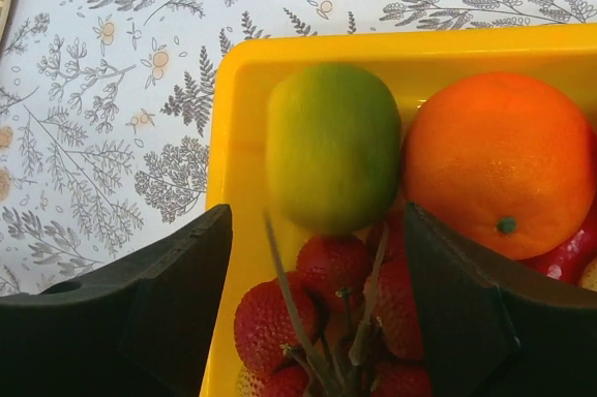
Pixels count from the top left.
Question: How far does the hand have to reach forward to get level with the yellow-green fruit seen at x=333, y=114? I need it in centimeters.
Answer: About 3.3 cm.

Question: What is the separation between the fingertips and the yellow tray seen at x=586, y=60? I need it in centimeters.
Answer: About 11.4 cm.

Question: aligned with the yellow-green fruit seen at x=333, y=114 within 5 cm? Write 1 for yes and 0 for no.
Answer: 1

